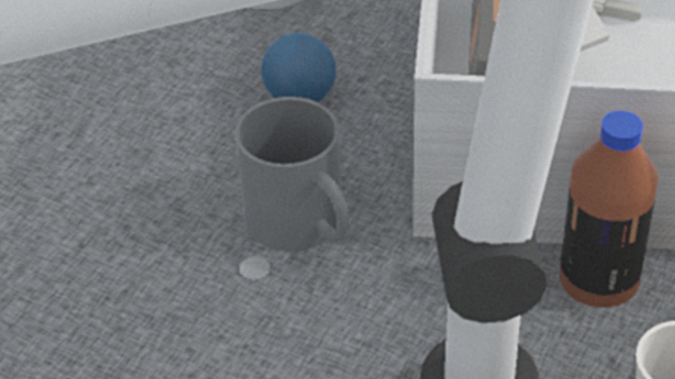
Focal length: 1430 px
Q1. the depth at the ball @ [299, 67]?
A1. Somewhere near 124.8 centimetres.

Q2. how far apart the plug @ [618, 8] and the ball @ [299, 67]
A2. My estimate is 33.0 centimetres.

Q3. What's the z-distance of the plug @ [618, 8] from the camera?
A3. 136.1 centimetres, roughly.

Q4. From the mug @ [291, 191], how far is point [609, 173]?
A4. Estimated: 25.0 centimetres.

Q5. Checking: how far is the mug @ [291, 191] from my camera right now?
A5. That's 112.2 centimetres.

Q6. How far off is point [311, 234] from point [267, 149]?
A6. It comes to 8.4 centimetres.

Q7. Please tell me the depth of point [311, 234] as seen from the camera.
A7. 116.1 centimetres or so.

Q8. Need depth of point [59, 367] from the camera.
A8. Somewhere near 109.3 centimetres.

